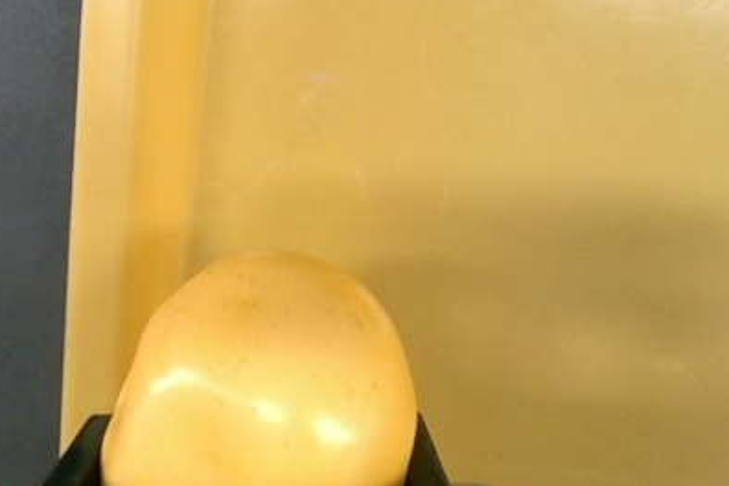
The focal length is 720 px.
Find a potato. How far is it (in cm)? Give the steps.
Position in the image: (262, 404)
Edge pixels: (102, 447), (411, 447)
Span in the image = 411 - 102 = 309 px
True span: about 5.7 cm
Distance from the camera = focal length * true span / span in the image = 720 * 5.7 / 309 = 13.3 cm
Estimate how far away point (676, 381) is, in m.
0.207
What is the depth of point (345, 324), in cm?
13.3
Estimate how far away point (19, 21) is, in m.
0.194
